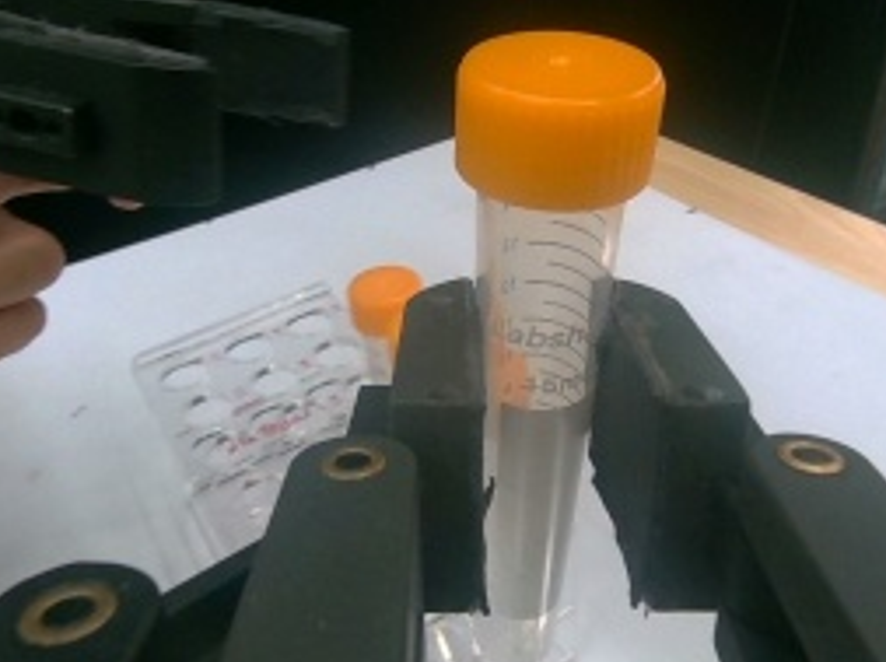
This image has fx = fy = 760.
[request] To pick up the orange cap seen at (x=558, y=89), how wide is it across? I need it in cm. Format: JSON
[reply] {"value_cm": 1.8}
